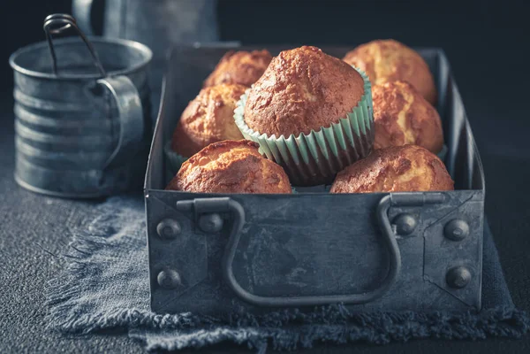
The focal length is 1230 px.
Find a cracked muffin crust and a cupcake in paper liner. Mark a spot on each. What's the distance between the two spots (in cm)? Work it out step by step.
Cracked muffin crust: pixel (230, 171), depth ≈ 68.3 cm
Cupcake in paper liner: pixel (308, 115), depth ≈ 71.7 cm
Difference in the image plane ≈ 5.5 cm
Depth difference = 71.7 − 68.3 = 3.4 cm
Straight-line distance = √(difference in the image plane² + depth difference²) = √(5.5² + 3.4²) = 6.5 cm
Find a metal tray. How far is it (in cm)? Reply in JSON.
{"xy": [314, 226], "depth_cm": 65.5}
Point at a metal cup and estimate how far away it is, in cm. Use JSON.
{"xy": [80, 113], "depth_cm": 82.2}
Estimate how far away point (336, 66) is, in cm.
73.1
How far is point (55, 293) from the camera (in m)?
0.719
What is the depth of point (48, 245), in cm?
78.9
